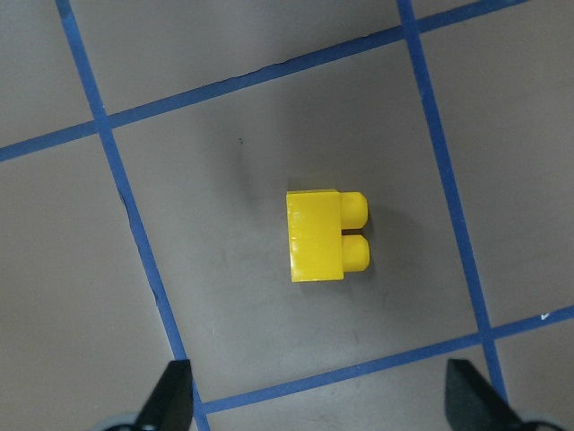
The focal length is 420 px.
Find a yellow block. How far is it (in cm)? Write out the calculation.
Position in the image: (324, 253)
Endpoints: (326, 190), (330, 279)
Span in pixels = √((330 - 326)² + (279 - 190)²) = 89 px
True span ≈ 6.3 cm
Distance = focal length · true span / span in pixels = 420 · 6.3 / 89 = 29.7 cm
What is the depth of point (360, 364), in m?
0.337
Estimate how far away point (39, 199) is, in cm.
32.5
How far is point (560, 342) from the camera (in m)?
0.330
